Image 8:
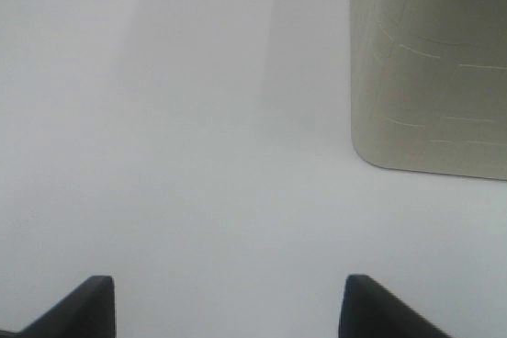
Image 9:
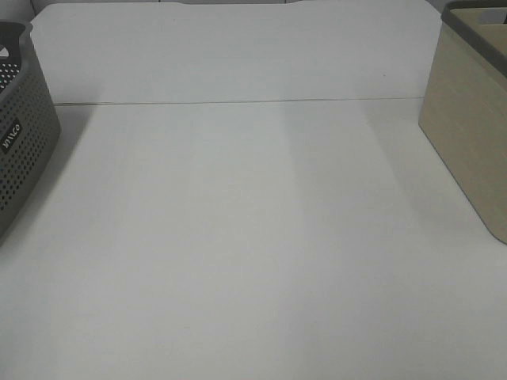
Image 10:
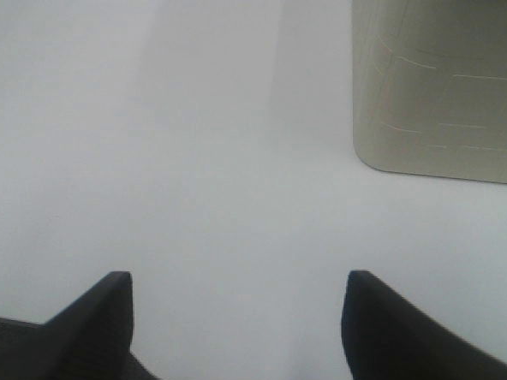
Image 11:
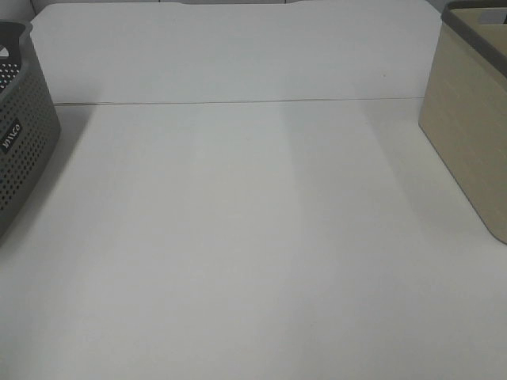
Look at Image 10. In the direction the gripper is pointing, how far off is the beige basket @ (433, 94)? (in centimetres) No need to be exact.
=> 20 cm
